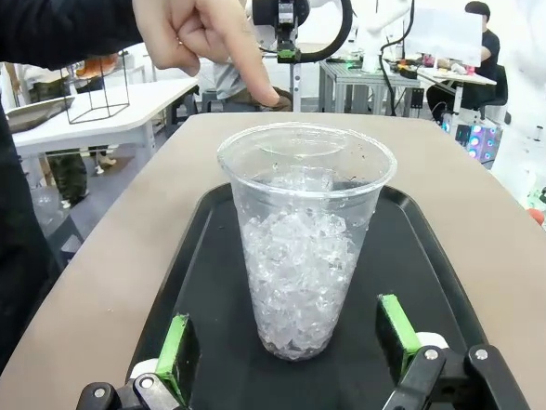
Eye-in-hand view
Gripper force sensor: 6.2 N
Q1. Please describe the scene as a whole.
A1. A transparent cup holding ice stands on a black tray on a tan tabletop, and a hand extends a finger downward above it. Gripper jaws with green edges are visible at the bottom of the view. The background is a bright workspace with tables, equipment and a seated person dressed in dark clothing.

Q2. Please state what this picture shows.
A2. The picture shows a clear plastic cup of ice on a black tray, with a person's hand pointing down near it and two gripper jaws in the foreground.

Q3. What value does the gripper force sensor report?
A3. The gripper force sensor reports 6.2 N.

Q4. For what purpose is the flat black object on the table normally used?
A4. Carrying or serving items

Q5. how far the spot at (x=51, y=244) from the pointed-at iced cup near (x=305, y=250)
[centimeters]
A5. 148.0 centimeters

